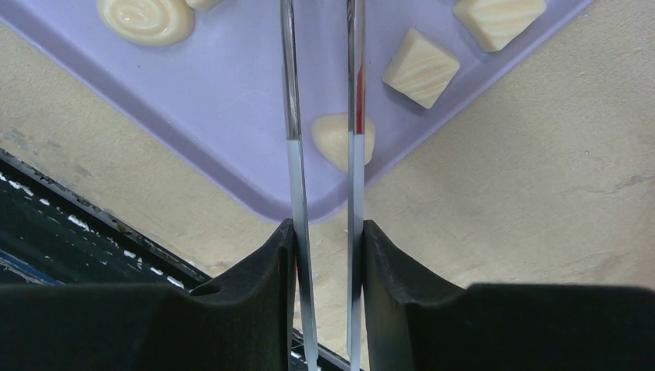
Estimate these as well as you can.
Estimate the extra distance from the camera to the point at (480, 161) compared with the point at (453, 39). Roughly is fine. ~0.03 m
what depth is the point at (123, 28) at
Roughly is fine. ~0.14 m
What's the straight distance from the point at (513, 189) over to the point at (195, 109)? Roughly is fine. ~0.18 m
